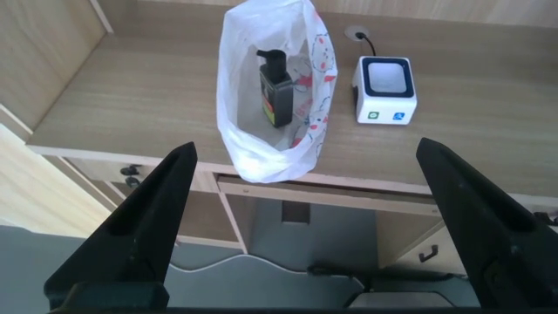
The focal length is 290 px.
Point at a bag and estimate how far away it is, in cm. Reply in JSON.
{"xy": [274, 153], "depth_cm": 40.3}
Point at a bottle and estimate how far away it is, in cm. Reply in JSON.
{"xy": [274, 75], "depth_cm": 45.0}
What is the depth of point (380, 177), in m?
0.474
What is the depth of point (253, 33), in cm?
57.7
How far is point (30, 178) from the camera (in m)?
0.667
